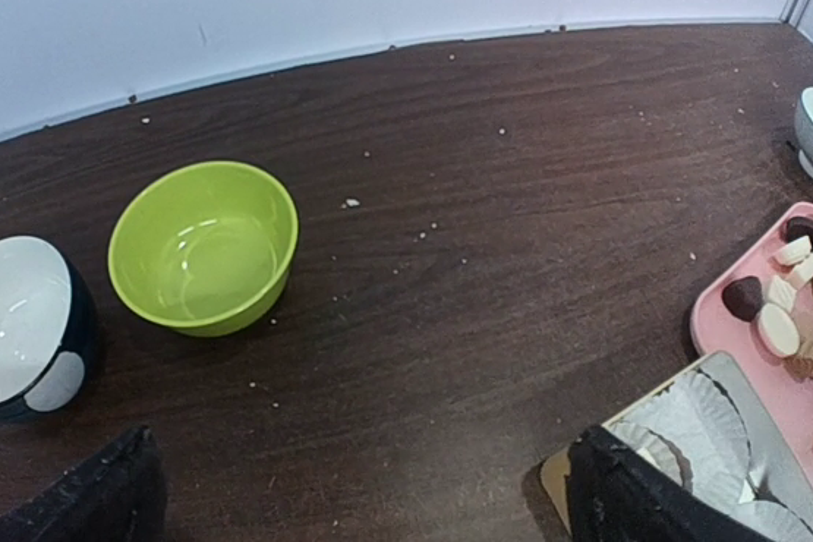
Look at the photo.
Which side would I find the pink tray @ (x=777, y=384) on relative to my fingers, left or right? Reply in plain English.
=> right
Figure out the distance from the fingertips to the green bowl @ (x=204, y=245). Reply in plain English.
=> Around 243 mm to the green bowl @ (x=204, y=245).
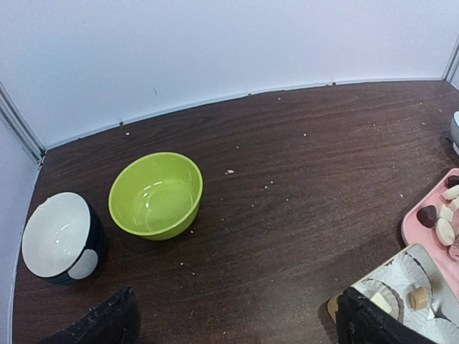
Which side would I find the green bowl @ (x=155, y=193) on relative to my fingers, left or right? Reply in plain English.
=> left
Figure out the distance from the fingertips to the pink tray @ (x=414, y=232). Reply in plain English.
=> Around 282 mm to the pink tray @ (x=414, y=232).
